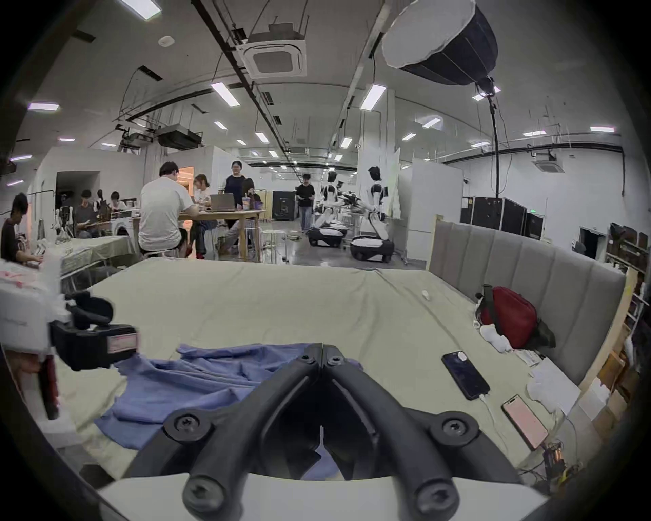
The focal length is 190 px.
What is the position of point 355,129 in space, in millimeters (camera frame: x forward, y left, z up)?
(5820, -1082, 4706)

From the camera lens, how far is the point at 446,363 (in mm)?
400

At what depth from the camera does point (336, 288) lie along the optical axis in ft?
2.81

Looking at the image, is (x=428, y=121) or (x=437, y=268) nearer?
(x=437, y=268)

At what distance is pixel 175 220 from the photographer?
135.5 centimetres

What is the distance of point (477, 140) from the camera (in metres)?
5.28

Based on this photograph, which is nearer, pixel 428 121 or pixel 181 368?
pixel 181 368

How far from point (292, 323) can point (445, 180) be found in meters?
3.34

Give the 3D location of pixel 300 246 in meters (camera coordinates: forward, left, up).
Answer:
(3.812, 0.490, 0.288)

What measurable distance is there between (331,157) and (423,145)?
154.13 inches

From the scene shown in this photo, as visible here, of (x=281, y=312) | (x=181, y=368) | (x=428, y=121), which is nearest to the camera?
(x=181, y=368)

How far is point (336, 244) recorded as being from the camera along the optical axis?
3.82m

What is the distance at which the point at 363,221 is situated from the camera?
147.91 inches

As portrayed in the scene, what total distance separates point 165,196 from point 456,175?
12.956 ft

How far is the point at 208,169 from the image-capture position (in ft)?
18.16

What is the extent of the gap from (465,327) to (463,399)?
340mm

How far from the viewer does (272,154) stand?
7.42 metres

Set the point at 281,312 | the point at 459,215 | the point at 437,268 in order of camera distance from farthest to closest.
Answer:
the point at 459,215 > the point at 437,268 > the point at 281,312

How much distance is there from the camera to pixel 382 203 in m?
3.02

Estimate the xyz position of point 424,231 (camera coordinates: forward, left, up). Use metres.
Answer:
(2.927, -1.651, 0.484)

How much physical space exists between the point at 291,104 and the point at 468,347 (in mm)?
7941

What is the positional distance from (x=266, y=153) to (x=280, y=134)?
107.1 centimetres
